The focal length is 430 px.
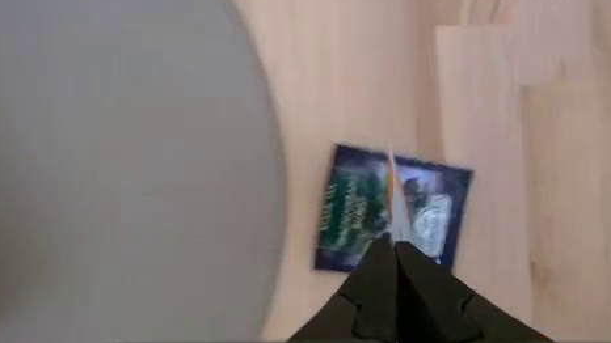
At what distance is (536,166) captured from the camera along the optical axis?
8.79 inches

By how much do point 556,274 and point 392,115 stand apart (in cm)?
13.0

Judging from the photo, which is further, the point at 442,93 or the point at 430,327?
the point at 442,93

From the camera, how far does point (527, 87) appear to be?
223 millimetres

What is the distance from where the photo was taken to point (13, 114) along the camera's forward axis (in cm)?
21.7

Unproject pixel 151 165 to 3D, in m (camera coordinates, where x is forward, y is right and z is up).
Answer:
(0.218, -0.074, 0.003)

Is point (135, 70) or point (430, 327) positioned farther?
point (135, 70)

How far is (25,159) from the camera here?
21.7 cm

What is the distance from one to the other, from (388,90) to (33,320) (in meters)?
0.21

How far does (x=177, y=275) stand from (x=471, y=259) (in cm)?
15.4

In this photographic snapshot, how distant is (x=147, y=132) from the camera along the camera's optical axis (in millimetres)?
218

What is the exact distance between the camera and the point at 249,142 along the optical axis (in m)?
0.22

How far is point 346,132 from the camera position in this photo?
8.70 inches

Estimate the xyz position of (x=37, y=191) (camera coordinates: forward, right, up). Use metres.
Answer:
(0.217, -0.127, -0.010)

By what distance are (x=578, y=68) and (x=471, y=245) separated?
0.384ft

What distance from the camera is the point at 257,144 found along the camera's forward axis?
0.22 metres

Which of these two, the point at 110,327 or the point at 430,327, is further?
the point at 110,327

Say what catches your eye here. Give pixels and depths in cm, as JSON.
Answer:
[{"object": "dark packet", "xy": [352, 212], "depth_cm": 21.8}]
